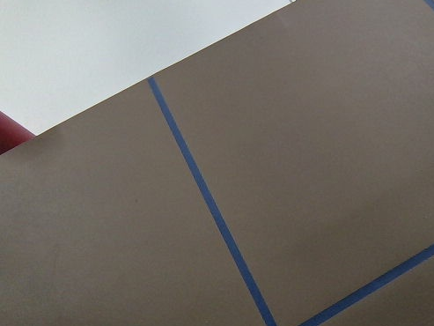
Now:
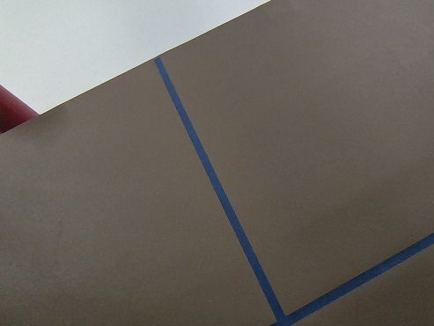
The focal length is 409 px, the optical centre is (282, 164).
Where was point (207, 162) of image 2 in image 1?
[201, 181]
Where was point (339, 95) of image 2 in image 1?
[331, 112]
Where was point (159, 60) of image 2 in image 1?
[152, 80]
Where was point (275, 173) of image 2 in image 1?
[269, 190]
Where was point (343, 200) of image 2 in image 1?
[337, 217]
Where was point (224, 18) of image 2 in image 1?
[216, 34]
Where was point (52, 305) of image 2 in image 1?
out of view
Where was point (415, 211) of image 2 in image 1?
[407, 227]
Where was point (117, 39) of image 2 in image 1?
[111, 57]
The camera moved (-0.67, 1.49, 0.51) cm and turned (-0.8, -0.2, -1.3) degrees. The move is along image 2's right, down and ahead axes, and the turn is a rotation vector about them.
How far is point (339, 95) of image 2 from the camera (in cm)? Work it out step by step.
Same point in image 1: (331, 112)
Lens distortion: small
Corrected for the turn = (331, 112) rotated by (0.8, 0.2, 1.3) degrees = (334, 107)
Shift in y = 107 - 95 = 12 px
Pixels from centre = 107 - 164 = -57 px
Depth = (focal length × move down - pixels from centre × move ahead) / shift = (409 × 1.49 - (-57) × 0.51) / 12 = (609.41 - (-29.07)) / 12 = 638.48 / 12 = 53.2 cm
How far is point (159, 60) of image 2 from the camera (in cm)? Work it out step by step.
Same point in image 1: (152, 80)
Lens distortion: small
Corrected for the turn = (152, 80) rotated by (0.8, 0.2, 1.3) degrees = (155, 71)
Shift in y = 71 - 60 = 11 px
Pixels from centre = 71 - 164 = -93 px
Depth = (focal length × move down - pixels from centre × move ahead) / shift = (409 × 1.49 - (-93) × 0.51) / 11 = (609.41 - (-47.43)) / 11 = 656.84 / 11 = 59.7 cm
